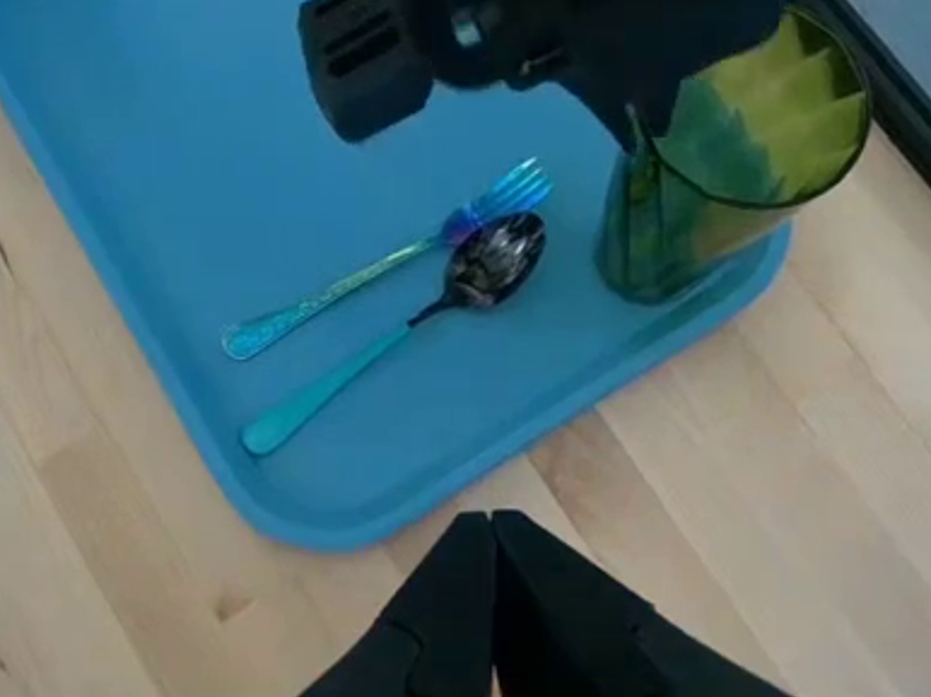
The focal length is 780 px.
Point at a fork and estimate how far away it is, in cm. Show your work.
Pixel: (519, 189)
Endpoints: (227, 354), (546, 174)
Span in pixels = sqrt((546 - 227)**2 + (354 - 174)**2) = 366 px
Actual span ~ 21.1 cm
Depth = focal length * actual span / span in pixels = 780 * 21.1 / 366 = 45.0 cm
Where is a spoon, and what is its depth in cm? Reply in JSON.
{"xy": [493, 261], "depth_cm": 43.6}
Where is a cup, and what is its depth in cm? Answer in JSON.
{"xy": [760, 143], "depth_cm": 32.7}
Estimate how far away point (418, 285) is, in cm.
44.9
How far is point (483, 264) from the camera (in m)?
0.44
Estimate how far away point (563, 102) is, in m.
0.47
